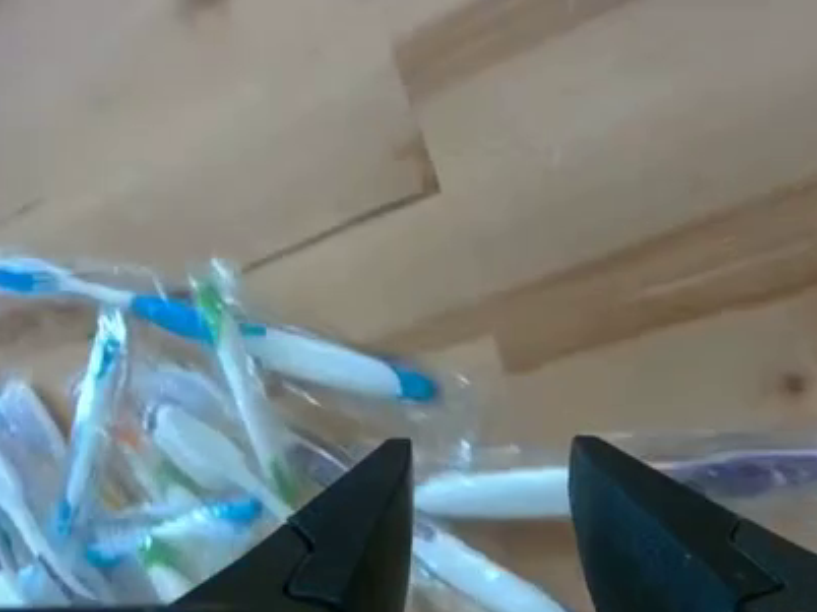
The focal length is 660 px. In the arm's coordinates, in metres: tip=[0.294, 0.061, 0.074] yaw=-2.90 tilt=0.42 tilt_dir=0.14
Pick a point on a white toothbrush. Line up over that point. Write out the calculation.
White toothbrush: pixel (771, 476)
Where the gripper would land: (603, 337)
Error right in the picture: about 0.047 m
Error up in the picture: about -0.032 m
Picture right, in the arm's axes = (cos(yaw), sin(yaw)) = (cos(-2.90), sin(-2.90)) = (-0.971, -0.239)
Picture up, in the arm's axes = (-sin(yaw), cos(yaw)) = (0.239, -0.971)
Move = error right * picture right + error up * picture up = 0.047 * (-0.971, -0.239) + (-0.032) * (0.239, -0.971) = (-0.053, 0.020) m
Target = tip + move = (0.294, 0.061) + (-0.053, 0.020) = (0.241, 0.081) m
Length of the move = sqrt((-0.053)^2 + 0.020^2) = 0.057 m
Lined up before the move (within 0.02 m)? 0.057 >= 0.02, so no
